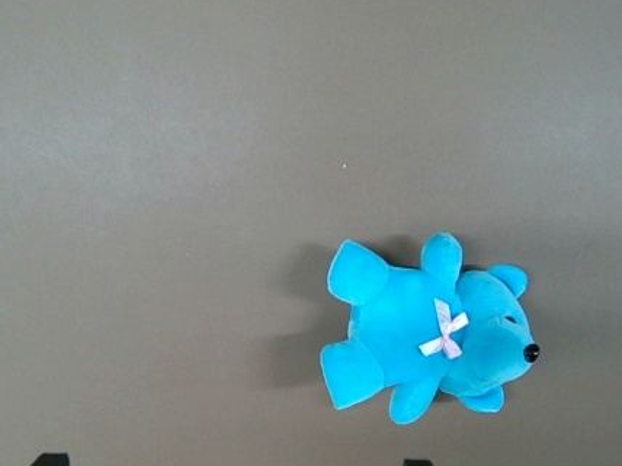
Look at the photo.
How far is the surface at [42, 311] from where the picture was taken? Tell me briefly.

537 millimeters, roughly.

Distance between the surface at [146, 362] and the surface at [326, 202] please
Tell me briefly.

238 millimeters

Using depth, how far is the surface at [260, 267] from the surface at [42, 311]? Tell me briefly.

It comes to 222 millimeters.

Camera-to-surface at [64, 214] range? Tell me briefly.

529 millimeters or so.

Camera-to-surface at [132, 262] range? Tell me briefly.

The camera is 536 millimeters from the surface at [132, 262].

